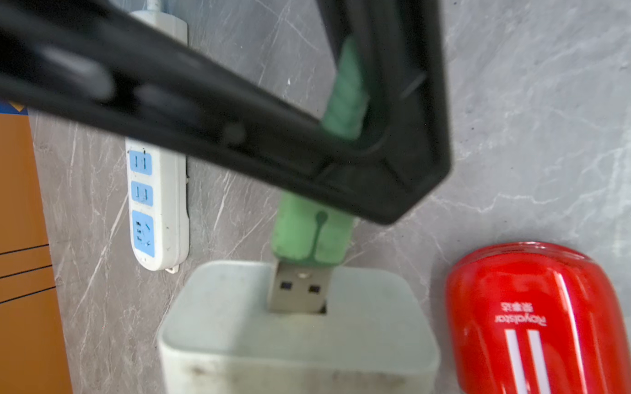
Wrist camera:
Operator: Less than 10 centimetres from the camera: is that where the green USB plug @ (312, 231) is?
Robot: Yes
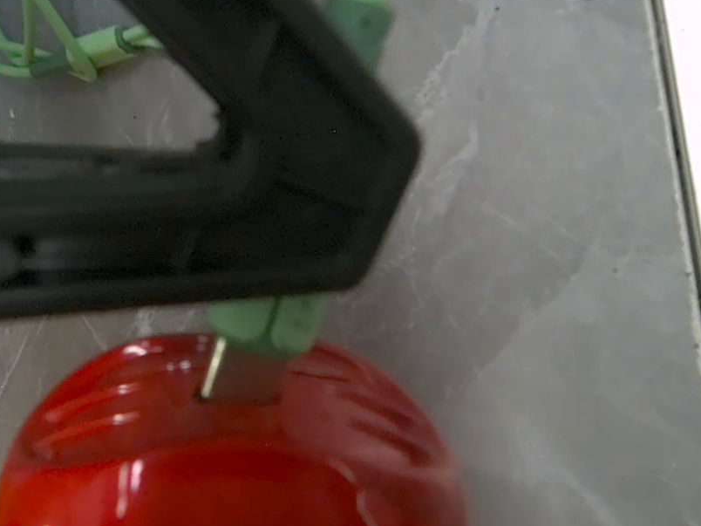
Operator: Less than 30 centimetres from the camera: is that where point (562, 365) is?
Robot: Yes
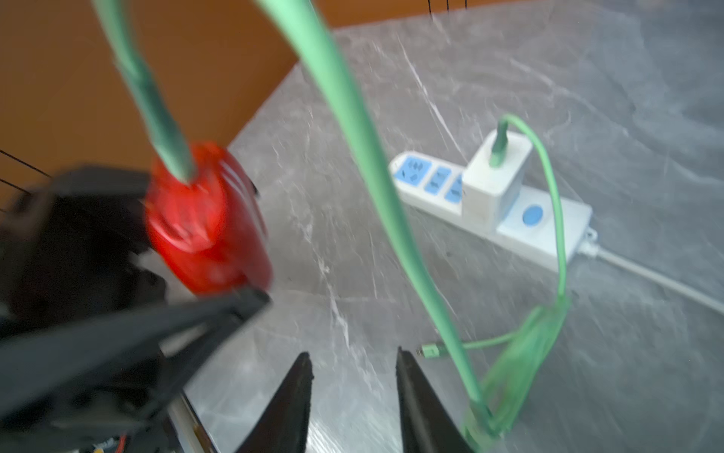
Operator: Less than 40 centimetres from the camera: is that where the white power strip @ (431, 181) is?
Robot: Yes
